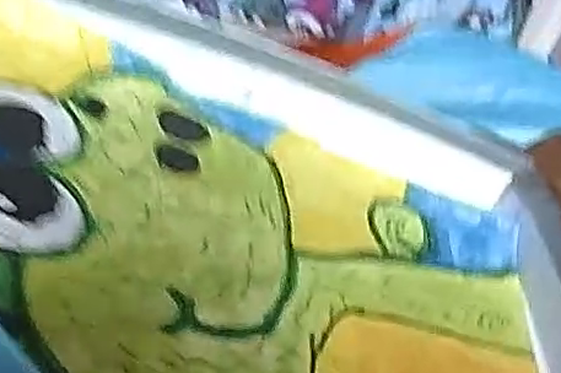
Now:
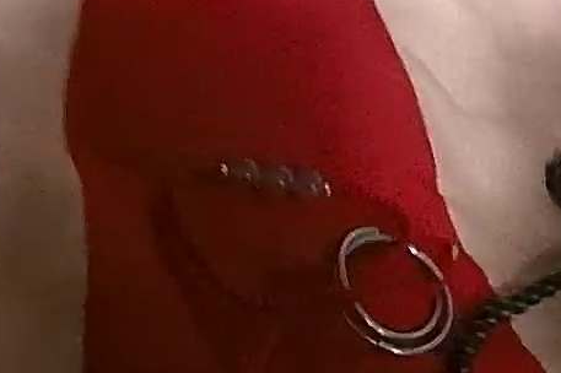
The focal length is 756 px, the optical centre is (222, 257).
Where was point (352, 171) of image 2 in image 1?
out of view
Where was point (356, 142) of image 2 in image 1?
out of view
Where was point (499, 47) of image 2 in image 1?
out of view
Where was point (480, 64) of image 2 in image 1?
out of view
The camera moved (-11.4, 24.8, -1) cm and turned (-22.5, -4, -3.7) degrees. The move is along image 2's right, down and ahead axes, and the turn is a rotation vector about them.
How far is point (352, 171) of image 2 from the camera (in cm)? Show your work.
In image 1: out of view, so can't triangulate
Depth by eye ~ 18.1 cm
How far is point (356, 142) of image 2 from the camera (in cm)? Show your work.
In image 1: out of view, so can't triangulate
Depth by eye ~ 18.4 cm
